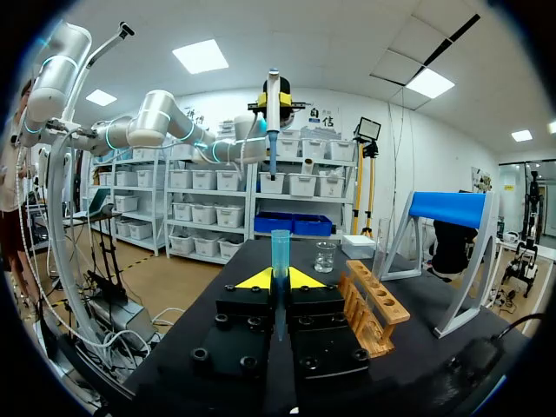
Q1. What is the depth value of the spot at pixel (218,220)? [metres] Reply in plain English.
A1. About 2.04 m from the camera.

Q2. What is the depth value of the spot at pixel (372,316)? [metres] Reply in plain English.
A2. About 0.27 m from the camera.

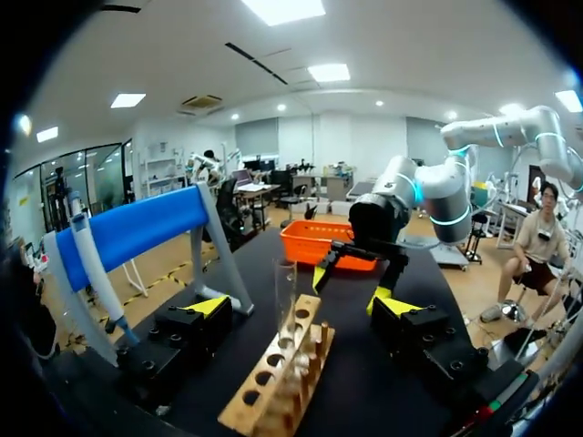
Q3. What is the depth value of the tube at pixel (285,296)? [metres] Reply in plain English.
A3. About 0.18 m from the camera.

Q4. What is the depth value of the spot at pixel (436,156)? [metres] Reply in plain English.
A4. About 4.06 m from the camera.

